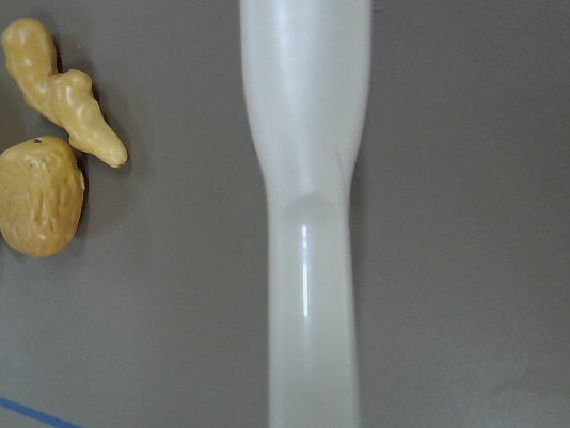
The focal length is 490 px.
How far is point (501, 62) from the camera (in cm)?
27.2
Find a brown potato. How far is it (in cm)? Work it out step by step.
Location: (37, 181)
Edges: (20, 143), (58, 251)
Apparent span = sqrt((58 - 20)^2 + (251 - 143)^2) = 114 px
Real span: about 8.5 cm
Distance from the camera = focal length * real span / apparent span = 490 * 8.5 / 114 = 36.5 cm
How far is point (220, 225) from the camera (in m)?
0.36
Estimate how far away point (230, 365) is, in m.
0.38
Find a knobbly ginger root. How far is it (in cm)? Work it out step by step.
Location: (61, 96)
Edges: (5, 30), (123, 163)
Apparent span = sqrt((123 - 5)^2 + (163 - 30)^2) = 178 px
Real span: about 13.3 cm
Distance from the camera = focal length * real span / apparent span = 490 * 13.3 / 178 = 36.6 cm
